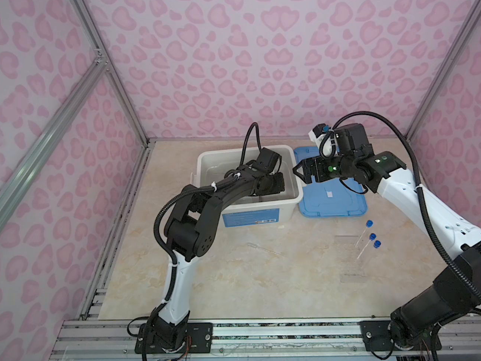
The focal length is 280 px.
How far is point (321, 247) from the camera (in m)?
0.914
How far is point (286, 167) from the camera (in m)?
1.012
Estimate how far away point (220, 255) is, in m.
0.899
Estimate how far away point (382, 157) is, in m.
0.582
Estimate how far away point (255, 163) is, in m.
0.822
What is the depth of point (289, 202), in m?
0.826
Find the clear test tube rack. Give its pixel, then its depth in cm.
(363, 248), 83.2 cm
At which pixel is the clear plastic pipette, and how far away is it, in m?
(250, 244), 0.924 m
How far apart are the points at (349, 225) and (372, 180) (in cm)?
44.6
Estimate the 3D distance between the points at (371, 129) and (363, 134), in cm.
68.1
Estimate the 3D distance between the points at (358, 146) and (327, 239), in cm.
43.2
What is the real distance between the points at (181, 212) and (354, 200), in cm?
67.5
